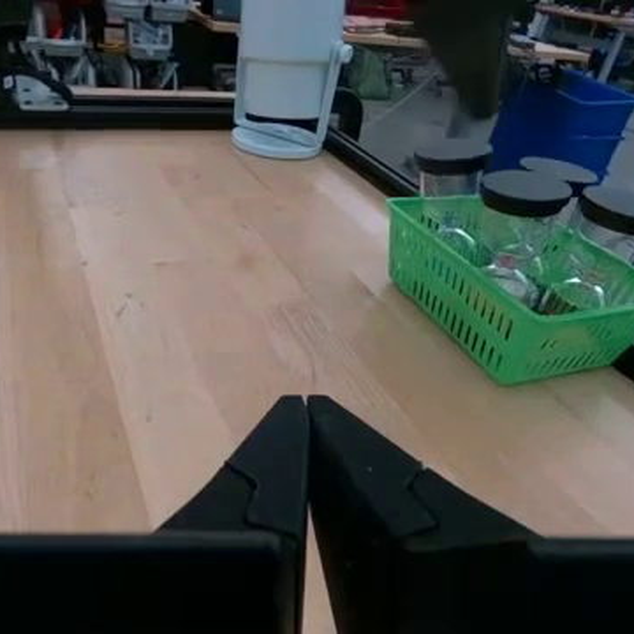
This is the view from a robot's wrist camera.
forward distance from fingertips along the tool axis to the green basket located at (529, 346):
18.3 centimeters
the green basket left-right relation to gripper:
right
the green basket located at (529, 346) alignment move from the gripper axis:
right: 13.7 centimeters, down: 6.4 centimeters
